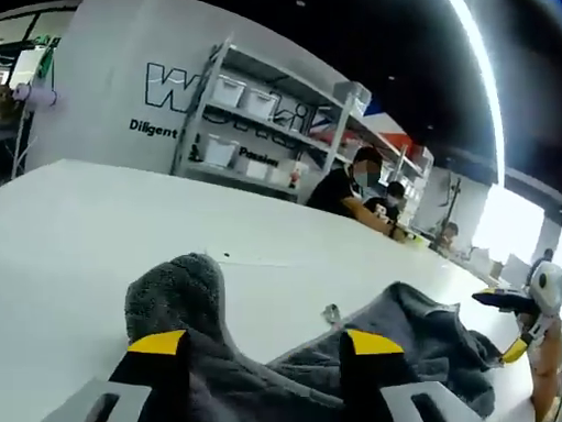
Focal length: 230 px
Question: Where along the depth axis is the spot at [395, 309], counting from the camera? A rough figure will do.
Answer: Maybe 33 centimetres.

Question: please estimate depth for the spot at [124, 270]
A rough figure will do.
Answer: The depth is 21 centimetres.

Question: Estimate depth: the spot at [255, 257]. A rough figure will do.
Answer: About 37 centimetres from the camera.

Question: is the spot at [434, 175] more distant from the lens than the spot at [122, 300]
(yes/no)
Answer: Yes.

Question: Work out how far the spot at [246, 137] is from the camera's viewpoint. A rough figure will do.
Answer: About 265 centimetres.

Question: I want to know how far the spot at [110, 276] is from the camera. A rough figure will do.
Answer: Depth: 19 centimetres.

